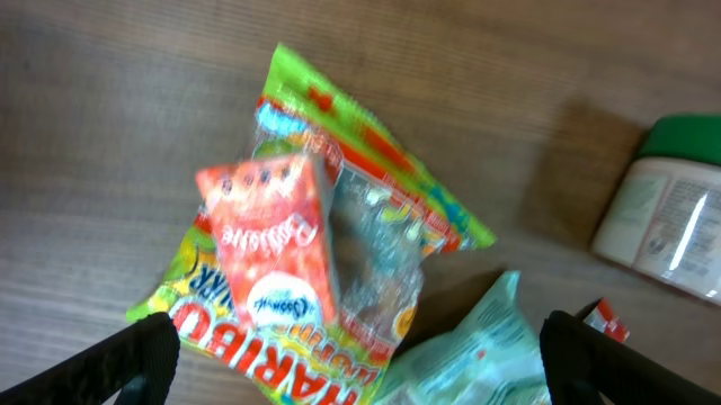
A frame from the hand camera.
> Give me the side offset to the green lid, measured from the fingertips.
161 millimetres right, approximately.
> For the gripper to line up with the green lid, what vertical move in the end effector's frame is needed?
23 millimetres up relative to the gripper axis.
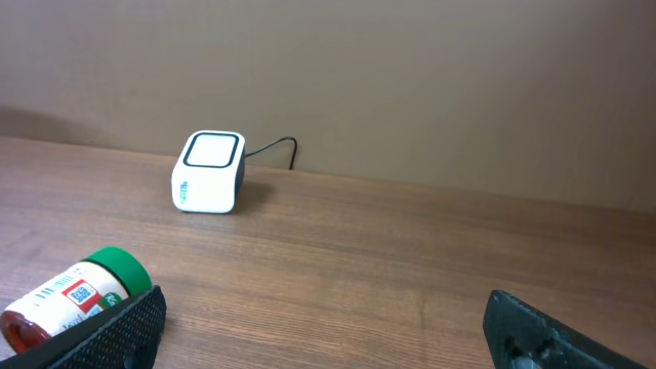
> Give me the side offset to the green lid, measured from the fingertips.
185 millimetres left, approximately.
